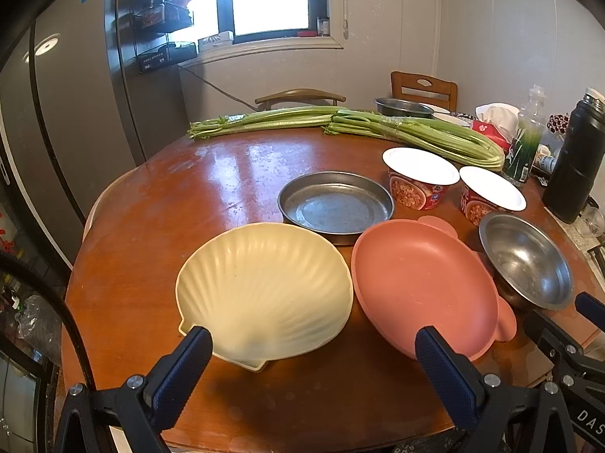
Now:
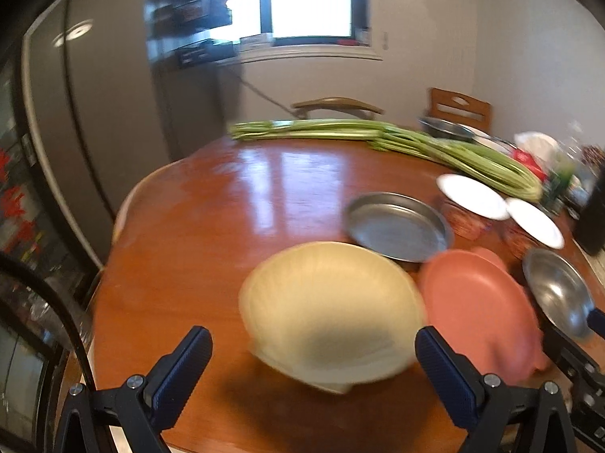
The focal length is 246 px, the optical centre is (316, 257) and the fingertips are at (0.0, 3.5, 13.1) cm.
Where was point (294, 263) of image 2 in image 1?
[225, 246]
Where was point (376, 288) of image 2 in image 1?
[308, 263]
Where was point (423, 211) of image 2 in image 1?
[367, 186]
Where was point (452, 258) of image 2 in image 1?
[392, 228]
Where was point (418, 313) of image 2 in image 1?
[351, 285]
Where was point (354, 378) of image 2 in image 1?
[290, 353]
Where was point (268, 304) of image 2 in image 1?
[201, 288]
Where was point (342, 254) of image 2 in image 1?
[273, 233]
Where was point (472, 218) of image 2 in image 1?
[418, 187]
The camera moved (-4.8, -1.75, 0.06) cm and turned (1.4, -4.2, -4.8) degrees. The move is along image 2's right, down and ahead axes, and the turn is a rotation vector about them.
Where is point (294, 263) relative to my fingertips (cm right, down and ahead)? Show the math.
Match in image 1: (225, 246)
Lens distortion: too large to triangulate
Depth ≈ 23.7 cm
Right of the camera = (x - centre x) * depth / focal length = (294 - 316) * 23.7 / 246 = -2.1 cm
Down from the camera = (y - centre y) * depth / focal length = (263 - 257) * 23.7 / 246 = 0.6 cm
From the fingertips = (right, down, depth) - fingertips = (-2.1, 0.6, 23.7) - (0.0, 3.5, 13.1) = (-2.1, -2.9, 10.6) cm
Between the fingers? no
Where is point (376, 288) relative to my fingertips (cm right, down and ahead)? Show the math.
Match in image 1: (308, 263)
Lens distortion: small
Without the rotation = (308, 263) rotated by (-1.4, 4.2, 4.8) degrees = (325, 269)
Disparity in x = 325 - 376 = -51 px
Pixels from centre = 325 - 316 = 9 px
Depth = (focal length * move right - pixels from centre * move ahead) / disparity = (246 * (-4.8) - 9 * 0.06) / (-51) = (-1180.8 - 0.54) / (-51) = -1181.34 / (-51) = 23.2 cm
Right of the camera ≈ 5.9 cm
Down from the camera ≈ 2.9 cm
From the fingertips = (right, down, depth) - fingertips = (5.9, 2.9, 23.2) - (0.0, 3.5, 13.1) = (5.9, -0.6, 10.1) cm
Between the fingers? no
